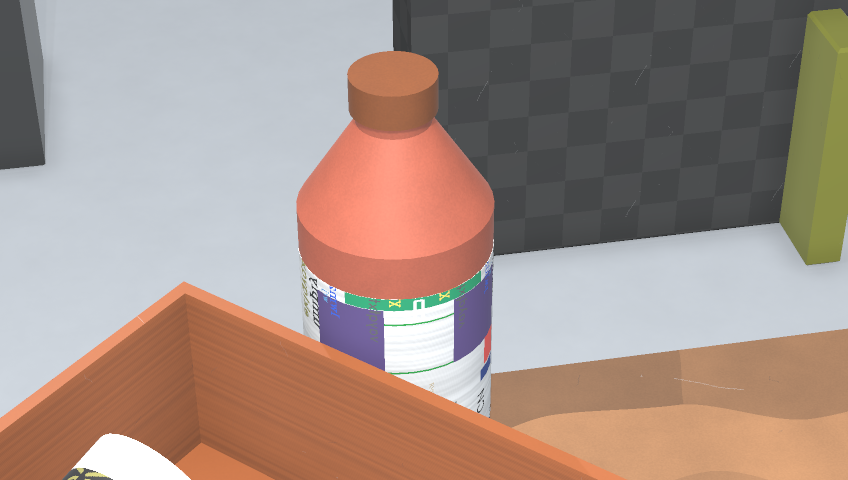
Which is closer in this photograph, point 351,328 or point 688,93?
point 351,328

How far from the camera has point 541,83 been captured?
2016 mm

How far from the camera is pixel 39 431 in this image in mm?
582

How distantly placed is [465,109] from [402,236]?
145.4 centimetres

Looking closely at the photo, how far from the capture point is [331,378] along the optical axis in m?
0.60

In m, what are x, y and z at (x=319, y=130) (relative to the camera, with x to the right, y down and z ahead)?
(-0.144, -0.151, 2.395)

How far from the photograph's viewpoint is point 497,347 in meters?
2.00

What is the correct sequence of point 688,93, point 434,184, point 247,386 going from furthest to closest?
point 688,93
point 247,386
point 434,184

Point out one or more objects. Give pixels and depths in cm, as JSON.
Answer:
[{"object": "bottle", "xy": [400, 238], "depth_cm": 57.1}]

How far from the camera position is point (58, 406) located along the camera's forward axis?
58.6 cm

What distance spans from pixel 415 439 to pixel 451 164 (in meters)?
0.09

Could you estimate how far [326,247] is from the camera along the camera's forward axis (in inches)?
22.80

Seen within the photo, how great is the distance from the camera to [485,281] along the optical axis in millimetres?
601

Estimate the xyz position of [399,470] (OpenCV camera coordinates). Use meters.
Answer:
(-0.009, 0.080, 0.602)

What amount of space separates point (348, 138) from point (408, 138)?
22 millimetres

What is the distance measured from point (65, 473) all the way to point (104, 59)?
201.9 cm

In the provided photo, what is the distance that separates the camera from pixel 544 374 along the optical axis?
70.4 centimetres

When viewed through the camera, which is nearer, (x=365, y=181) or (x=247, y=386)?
(x=365, y=181)
